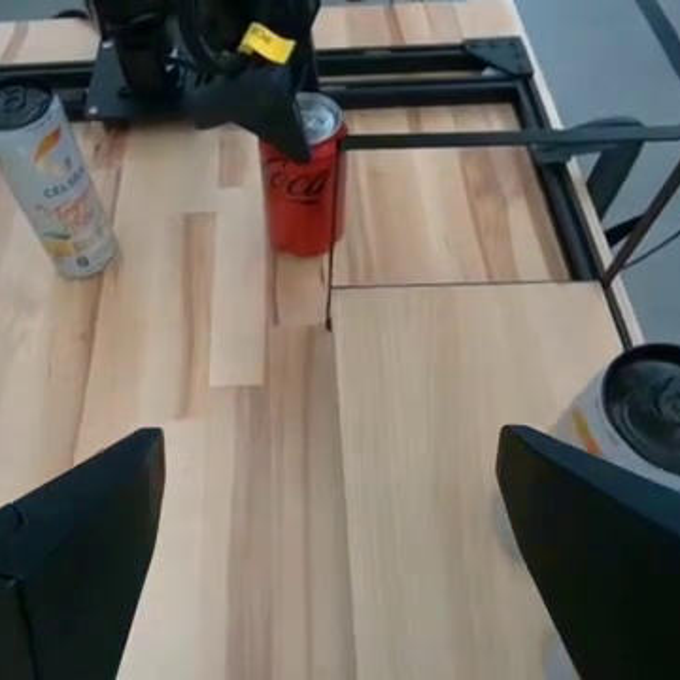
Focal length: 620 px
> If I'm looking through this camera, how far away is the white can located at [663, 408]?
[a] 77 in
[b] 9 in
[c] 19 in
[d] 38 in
[b] 9 in
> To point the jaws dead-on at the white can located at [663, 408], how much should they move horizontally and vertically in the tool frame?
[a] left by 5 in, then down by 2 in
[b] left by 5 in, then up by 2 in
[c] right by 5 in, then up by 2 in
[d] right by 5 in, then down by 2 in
[d] right by 5 in, then down by 2 in
